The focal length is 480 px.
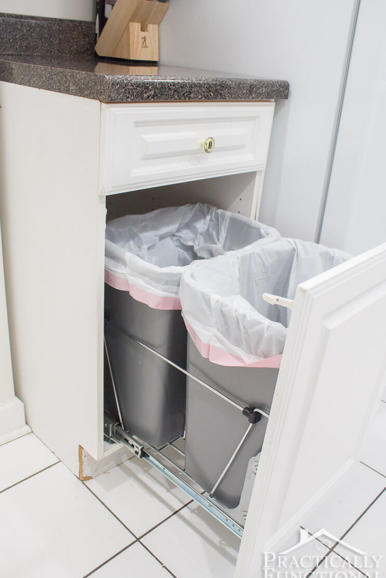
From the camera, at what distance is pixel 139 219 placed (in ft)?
3.90

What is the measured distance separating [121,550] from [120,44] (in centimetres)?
129

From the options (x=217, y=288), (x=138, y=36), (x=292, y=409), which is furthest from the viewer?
(x=138, y=36)

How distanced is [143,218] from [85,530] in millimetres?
750

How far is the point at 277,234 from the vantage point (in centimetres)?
115

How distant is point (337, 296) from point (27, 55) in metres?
1.13

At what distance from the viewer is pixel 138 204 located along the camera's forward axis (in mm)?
1483

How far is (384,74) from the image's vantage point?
3.41 ft

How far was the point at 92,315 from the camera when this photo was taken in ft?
3.31

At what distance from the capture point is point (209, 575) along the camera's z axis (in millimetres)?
1023

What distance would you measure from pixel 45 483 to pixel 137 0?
1.26 metres

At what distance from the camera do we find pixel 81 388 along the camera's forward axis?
1.12 m

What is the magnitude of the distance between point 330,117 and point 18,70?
698 mm

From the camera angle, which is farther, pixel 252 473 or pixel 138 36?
pixel 138 36

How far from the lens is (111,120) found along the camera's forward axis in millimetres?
836

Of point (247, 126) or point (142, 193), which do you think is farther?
point (142, 193)

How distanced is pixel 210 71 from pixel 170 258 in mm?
507

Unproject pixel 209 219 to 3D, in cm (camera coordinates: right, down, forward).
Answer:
(4, -18, 127)

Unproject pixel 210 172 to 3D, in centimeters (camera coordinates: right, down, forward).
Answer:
(4, -27, 108)

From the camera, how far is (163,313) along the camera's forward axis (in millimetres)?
987

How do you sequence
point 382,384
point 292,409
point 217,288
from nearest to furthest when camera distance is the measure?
1. point 292,409
2. point 217,288
3. point 382,384

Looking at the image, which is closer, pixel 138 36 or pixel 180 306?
pixel 180 306

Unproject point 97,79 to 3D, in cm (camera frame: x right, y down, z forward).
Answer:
(-16, -36, 80)
